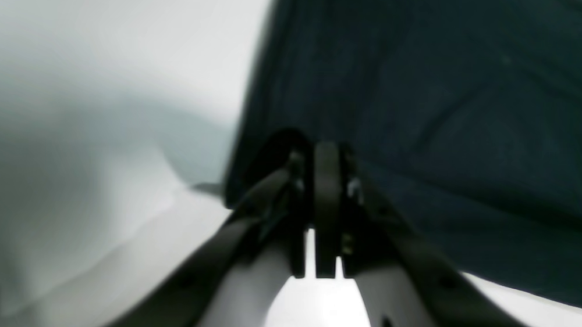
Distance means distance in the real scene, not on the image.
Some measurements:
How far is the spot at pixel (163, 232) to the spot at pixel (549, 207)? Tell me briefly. 33.0 centimeters or so.
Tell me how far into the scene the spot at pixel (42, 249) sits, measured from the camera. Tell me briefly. The camera is 16.4 centimeters from the spot at pixel (42, 249).
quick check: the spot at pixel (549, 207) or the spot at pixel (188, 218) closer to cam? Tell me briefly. I'd say the spot at pixel (188, 218).
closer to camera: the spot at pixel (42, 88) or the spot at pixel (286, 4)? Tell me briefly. The spot at pixel (42, 88) is closer to the camera.
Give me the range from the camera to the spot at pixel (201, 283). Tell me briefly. The camera is 6.2 centimeters from the spot at pixel (201, 283).
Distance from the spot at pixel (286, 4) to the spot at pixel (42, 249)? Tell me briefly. Roughly 20.6 centimeters.
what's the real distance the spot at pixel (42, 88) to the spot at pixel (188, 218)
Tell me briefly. 10.3 centimeters
